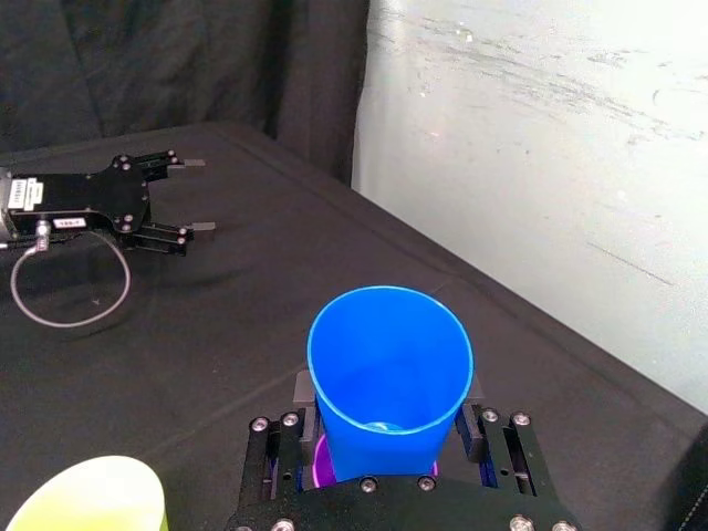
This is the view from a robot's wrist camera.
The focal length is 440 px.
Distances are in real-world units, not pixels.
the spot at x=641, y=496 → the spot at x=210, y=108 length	82cm
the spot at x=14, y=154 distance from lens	65cm
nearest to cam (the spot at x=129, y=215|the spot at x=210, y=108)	The spot at x=129, y=215
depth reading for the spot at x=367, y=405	21cm
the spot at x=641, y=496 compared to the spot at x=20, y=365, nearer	The spot at x=641, y=496
